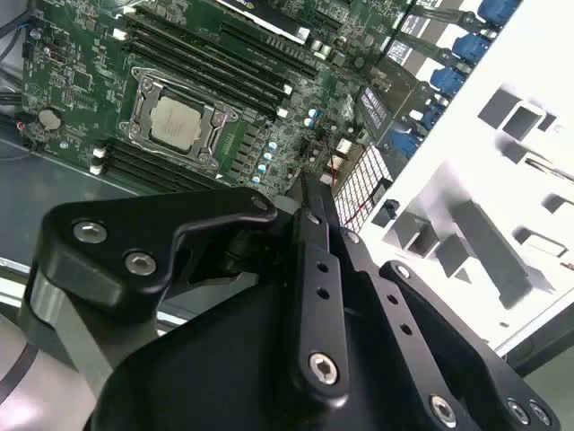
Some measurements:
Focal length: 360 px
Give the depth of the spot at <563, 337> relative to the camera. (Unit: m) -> About 1.713 m.
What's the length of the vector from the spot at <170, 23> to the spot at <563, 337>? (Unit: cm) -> I get 216.8 cm.
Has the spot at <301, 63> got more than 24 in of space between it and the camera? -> no
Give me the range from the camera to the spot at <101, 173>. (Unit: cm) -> Its depth is about 36.3 cm.
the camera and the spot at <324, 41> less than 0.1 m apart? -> no
